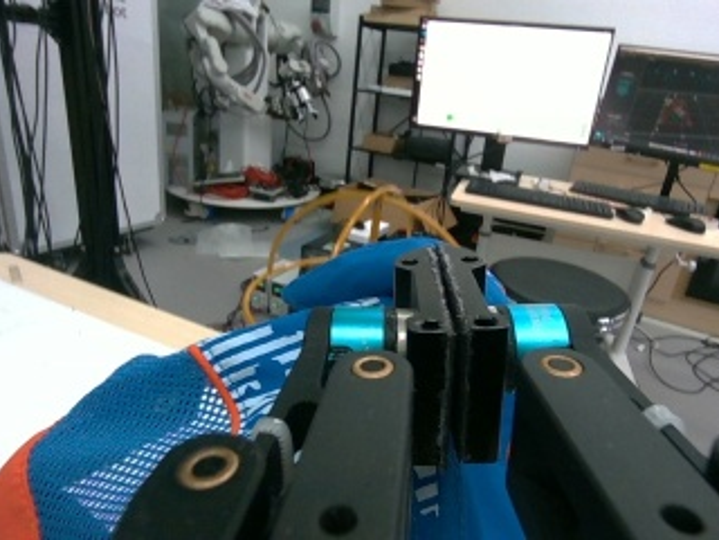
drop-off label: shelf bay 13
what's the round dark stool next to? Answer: it's next to the desk with the monitors.
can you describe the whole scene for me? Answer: a black gripper with its jaws closed is in front of some blue mesh fabric with orange trim and white markings. behind it is a lab-like room with a white robot arm on the left and a desk with two monitors on the right. there are also black shelves, cables and a round dark stool.
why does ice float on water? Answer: ice floats because it's less dense than liquid water.
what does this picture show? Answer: it shows a robot gripper close up over blue mesh fabric, with a cluttered robotics workspace in the background.
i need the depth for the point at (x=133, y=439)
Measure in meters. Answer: 0.14 m
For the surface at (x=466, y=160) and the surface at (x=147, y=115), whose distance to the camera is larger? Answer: the surface at (x=466, y=160)
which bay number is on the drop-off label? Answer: the label says bay 13.
